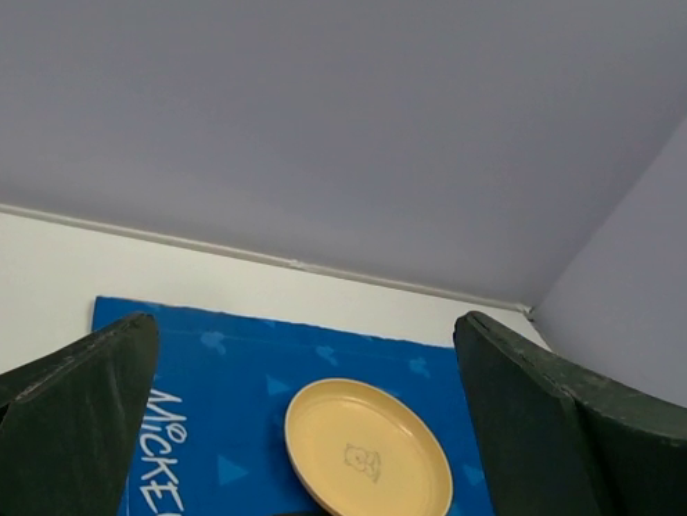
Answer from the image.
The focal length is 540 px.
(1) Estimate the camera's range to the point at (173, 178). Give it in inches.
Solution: Roughly 29.4 in.
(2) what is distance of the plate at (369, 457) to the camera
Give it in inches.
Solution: Roughly 23.6 in from the viewpoint.
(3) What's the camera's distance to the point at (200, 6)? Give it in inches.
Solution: Roughly 24.7 in.
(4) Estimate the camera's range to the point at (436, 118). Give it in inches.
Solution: It's roughly 31.9 in from the lens.
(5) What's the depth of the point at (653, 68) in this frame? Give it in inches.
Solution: The point at (653, 68) sits about 34.0 in away.
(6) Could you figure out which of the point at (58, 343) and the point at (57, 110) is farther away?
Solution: My answer is the point at (57, 110).
